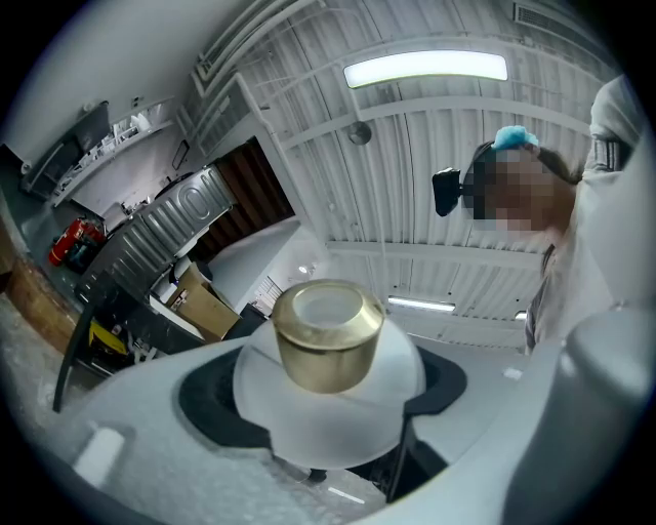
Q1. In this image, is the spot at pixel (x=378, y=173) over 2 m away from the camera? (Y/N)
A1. N.

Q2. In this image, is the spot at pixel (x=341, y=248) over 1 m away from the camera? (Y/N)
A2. Y.

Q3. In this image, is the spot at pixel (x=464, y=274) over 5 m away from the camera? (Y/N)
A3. N.

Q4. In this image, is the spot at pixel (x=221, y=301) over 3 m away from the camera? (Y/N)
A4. N.

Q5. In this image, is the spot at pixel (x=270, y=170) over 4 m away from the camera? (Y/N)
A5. N.

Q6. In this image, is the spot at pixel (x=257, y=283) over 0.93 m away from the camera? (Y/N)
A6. Y.

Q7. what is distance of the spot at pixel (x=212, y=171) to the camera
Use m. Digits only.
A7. 1.22

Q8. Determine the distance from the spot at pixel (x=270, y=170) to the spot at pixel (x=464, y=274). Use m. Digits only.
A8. 3.41

